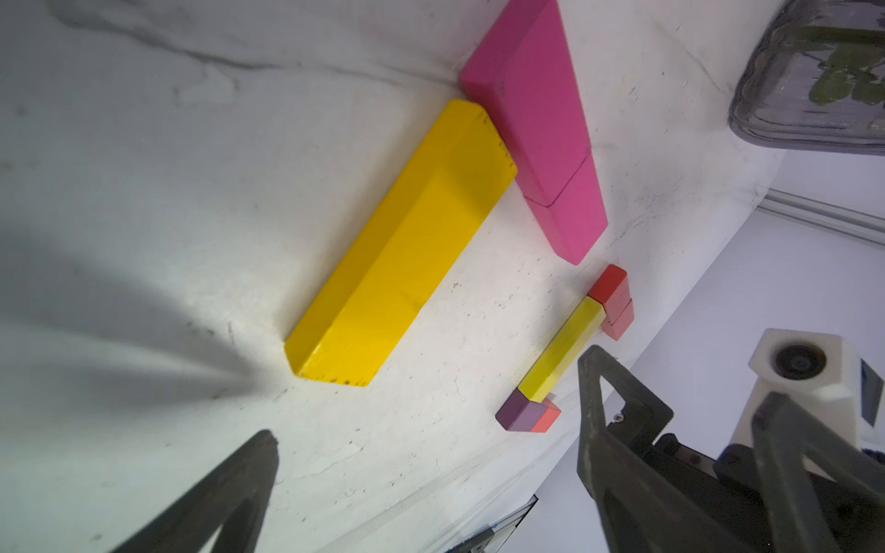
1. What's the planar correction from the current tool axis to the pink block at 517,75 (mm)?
Aligning the claw with the pink block at 517,75 in the tool frame takes 23 millimeters to the right and 95 millimeters up.
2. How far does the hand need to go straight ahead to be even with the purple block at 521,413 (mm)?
107 millimeters from the fingertips.
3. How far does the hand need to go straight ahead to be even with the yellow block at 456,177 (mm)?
31 millimeters from the fingertips.
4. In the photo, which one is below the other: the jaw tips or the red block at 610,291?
The jaw tips appear below the red block at 610,291 in the photo.
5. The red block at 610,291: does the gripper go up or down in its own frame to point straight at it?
In the gripper frame, pointing straight at the red block at 610,291 requires the gripper to move down.
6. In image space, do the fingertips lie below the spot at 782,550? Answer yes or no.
No.
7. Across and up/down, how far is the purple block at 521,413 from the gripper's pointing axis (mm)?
The in-plane displacement from the gripper axis to the purple block at 521,413 amounts to 66 millimeters to the right and 112 millimeters down.
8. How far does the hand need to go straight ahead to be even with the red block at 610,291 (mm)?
143 millimeters from the fingertips.
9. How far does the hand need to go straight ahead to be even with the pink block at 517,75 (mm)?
37 millimeters from the fingertips.
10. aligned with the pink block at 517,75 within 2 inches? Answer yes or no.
no
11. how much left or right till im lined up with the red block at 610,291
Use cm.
Roughly 13.3 centimeters to the right for the red block at 610,291.
